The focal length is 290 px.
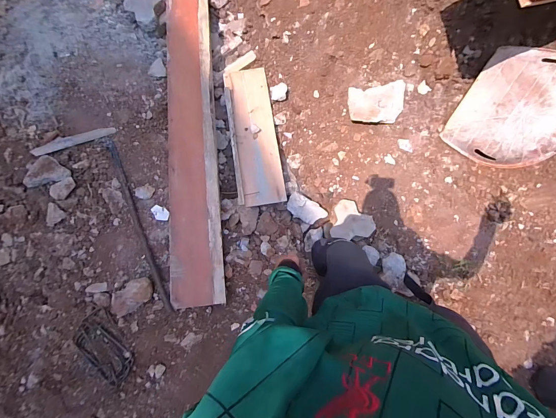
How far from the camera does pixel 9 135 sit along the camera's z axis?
4.253ft

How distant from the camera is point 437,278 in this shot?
1306 mm

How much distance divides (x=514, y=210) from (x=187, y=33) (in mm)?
1700

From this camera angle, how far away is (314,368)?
0.855 feet

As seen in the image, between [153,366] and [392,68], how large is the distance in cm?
163.2

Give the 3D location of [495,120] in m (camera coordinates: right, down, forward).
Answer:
(0.840, -0.343, 1.145)

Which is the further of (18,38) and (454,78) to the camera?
(18,38)

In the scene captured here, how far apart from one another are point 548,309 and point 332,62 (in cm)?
146.8

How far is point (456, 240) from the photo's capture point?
49.34 inches

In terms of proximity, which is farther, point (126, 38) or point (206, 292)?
point (126, 38)

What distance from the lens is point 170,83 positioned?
1.429 m

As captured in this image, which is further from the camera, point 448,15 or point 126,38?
point 126,38

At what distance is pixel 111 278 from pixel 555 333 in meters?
1.927

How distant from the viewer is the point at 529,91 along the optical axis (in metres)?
1.059

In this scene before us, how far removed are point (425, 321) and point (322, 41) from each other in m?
1.440

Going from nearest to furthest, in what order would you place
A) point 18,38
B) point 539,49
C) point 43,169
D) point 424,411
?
1. point 424,411
2. point 539,49
3. point 43,169
4. point 18,38

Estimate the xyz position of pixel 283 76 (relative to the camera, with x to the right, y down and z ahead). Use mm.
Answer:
(27, -689, 1516)

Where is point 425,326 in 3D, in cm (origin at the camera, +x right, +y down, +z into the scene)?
(18.4, 14.6, 36.7)

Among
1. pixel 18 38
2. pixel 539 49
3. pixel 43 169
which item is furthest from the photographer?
pixel 18 38

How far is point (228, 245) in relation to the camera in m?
1.336

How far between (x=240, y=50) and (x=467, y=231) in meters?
1.444

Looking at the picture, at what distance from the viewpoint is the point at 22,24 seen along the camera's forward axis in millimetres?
1449

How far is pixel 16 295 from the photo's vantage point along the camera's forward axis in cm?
121.2
